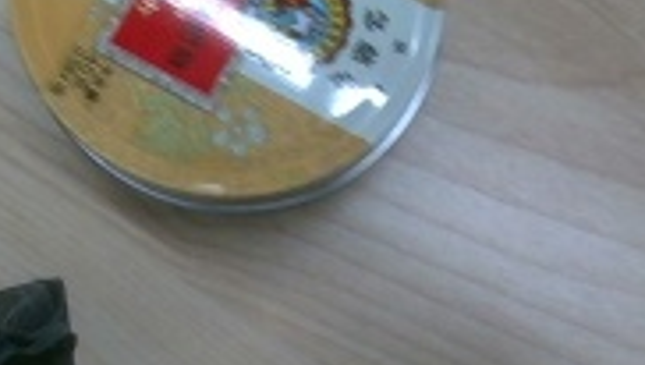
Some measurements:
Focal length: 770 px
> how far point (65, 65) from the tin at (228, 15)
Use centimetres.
Estimated: 2.6 cm.
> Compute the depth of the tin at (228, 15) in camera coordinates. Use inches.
4.9 in, roughly.
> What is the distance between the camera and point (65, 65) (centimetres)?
12.3 cm or so.
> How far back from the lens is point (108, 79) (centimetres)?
Around 12.3 cm.
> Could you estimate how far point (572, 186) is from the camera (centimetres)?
I'd estimate 14.6 cm.
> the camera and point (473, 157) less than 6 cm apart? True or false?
False
